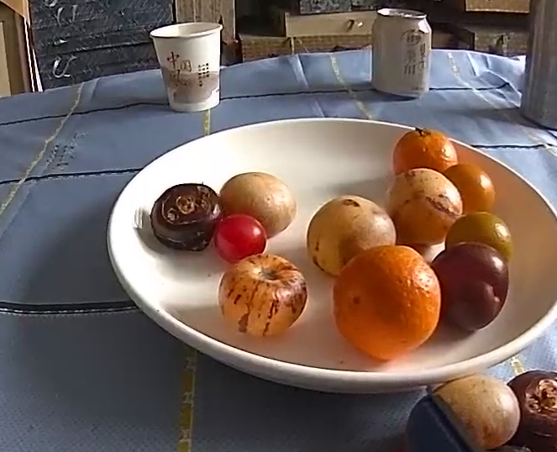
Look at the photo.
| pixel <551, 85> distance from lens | 47 centimeters. |
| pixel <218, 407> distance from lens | 21 centimeters. |
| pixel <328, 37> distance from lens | 134 centimeters. |
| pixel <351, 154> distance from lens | 38 centimeters. |
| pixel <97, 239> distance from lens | 32 centimeters. |
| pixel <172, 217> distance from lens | 28 centimeters. |
